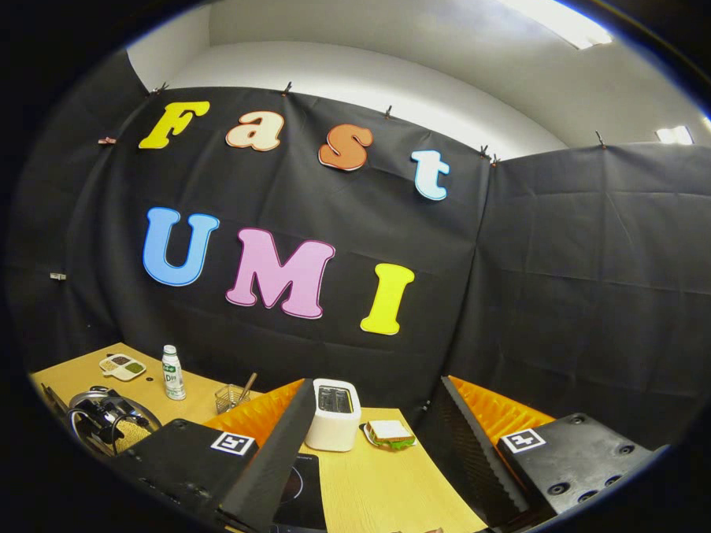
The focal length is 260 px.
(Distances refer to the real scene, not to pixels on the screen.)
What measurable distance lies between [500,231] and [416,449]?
1078mm

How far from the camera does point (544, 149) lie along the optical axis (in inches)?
66.16

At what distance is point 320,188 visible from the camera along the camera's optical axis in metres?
0.989

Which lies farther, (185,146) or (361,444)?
(185,146)

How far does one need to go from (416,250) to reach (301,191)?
1.809 feet

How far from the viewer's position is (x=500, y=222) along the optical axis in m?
1.071

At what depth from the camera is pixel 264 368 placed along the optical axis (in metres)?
0.882

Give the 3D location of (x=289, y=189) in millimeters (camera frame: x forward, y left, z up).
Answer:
(960, 272, 352)

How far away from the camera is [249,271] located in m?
0.908

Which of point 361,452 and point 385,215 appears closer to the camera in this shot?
point 361,452

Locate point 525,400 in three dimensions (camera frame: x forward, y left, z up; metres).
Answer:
(0.647, -0.609, -0.563)

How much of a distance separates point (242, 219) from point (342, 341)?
2.214 feet

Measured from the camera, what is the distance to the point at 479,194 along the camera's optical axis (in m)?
1.175

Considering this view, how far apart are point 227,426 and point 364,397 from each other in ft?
3.453

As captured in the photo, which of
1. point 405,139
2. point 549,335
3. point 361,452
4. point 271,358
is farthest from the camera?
point 405,139

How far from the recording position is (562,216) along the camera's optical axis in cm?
77.9

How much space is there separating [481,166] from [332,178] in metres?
0.880

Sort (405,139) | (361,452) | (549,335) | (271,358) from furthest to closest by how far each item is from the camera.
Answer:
(405,139) → (271,358) → (549,335) → (361,452)

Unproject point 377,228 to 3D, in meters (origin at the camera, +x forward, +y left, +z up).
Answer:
(1.023, -0.089, 0.176)

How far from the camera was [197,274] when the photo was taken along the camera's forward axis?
86.5 centimetres

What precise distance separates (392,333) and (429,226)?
1.824ft

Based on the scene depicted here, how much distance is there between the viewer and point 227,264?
2.942 feet

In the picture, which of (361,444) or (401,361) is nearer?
(361,444)
